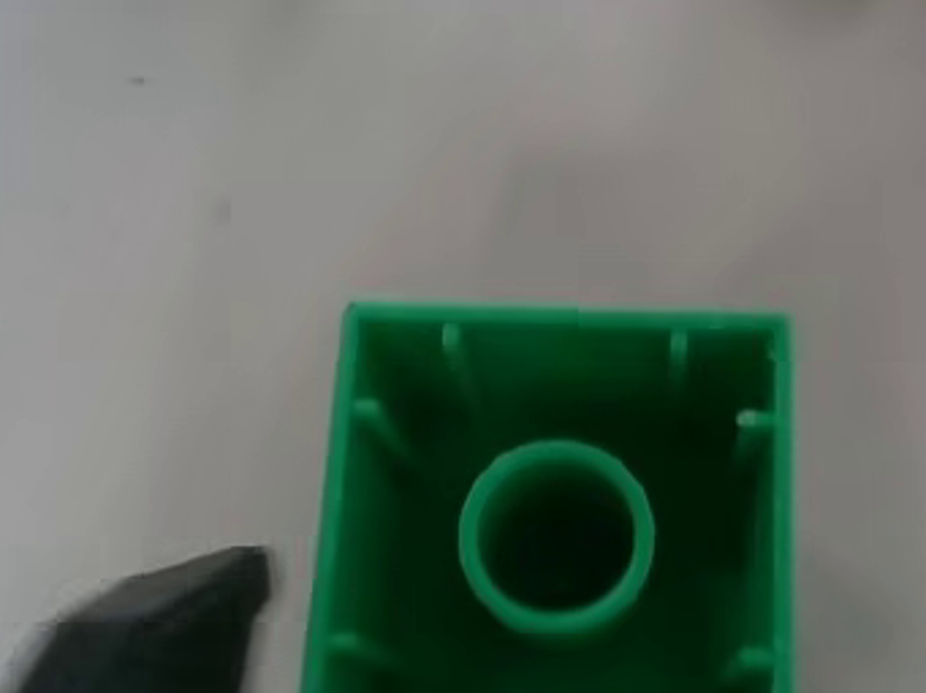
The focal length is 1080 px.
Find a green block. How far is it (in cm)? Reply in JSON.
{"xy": [587, 490], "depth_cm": 10.3}
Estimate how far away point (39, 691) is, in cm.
6.9
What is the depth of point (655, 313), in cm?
9.6
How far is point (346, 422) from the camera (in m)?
0.096
